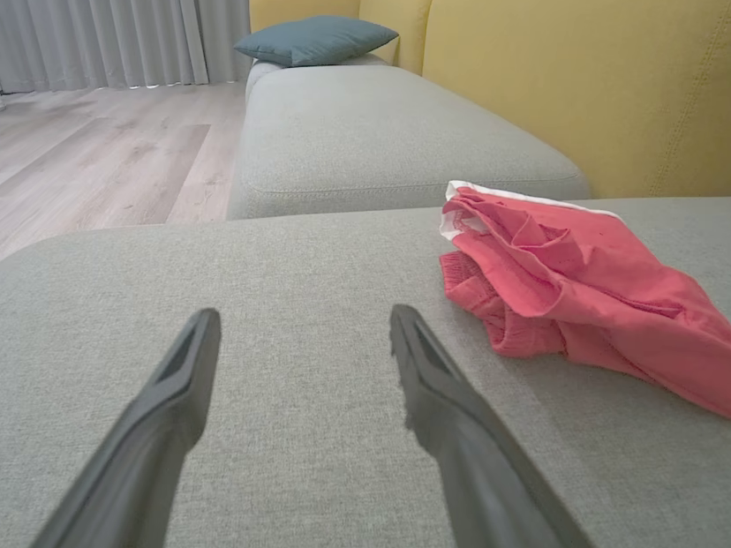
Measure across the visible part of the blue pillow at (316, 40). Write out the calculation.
Real size ≈ 65.9 cm
Edges: (234, 47), (397, 35)
Apparent size = sqrt((397 - 234)^2 + (47 - 35)^2) = 163 px
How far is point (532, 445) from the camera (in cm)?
21.1
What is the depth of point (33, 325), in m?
0.316
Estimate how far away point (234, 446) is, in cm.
21.8
